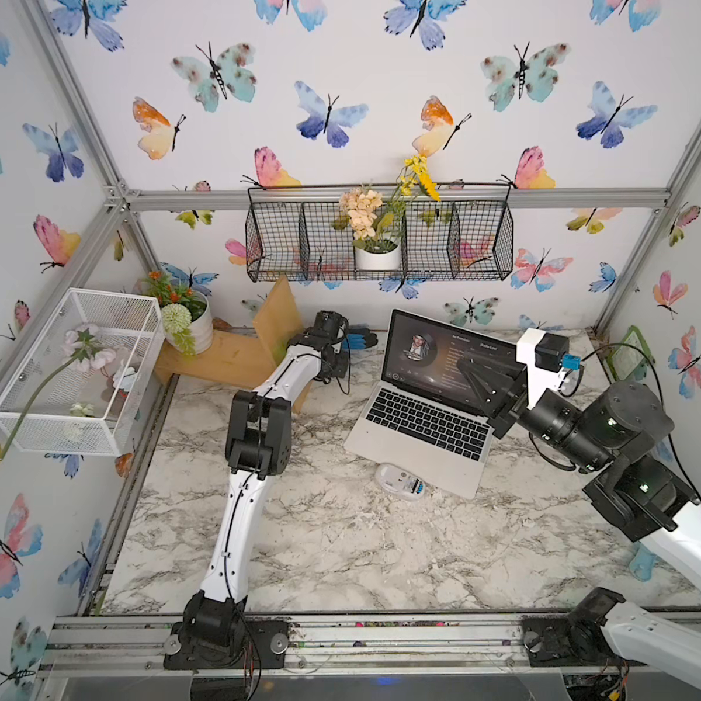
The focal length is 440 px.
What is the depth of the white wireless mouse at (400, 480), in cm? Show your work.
Endpoints: (376, 470), (424, 490)
Physical size ≈ 10.8 cm
Size in pixels = √((424 − 376)² + (490 − 470)²) = 52 px
Depth = focal length × physical size / size in pixels = 440 × 10.8 / 52 = 91.4 cm
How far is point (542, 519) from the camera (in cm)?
89.9
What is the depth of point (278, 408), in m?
0.683
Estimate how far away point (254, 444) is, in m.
0.702
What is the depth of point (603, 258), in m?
1.081
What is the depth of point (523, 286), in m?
1.149
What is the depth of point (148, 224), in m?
1.022
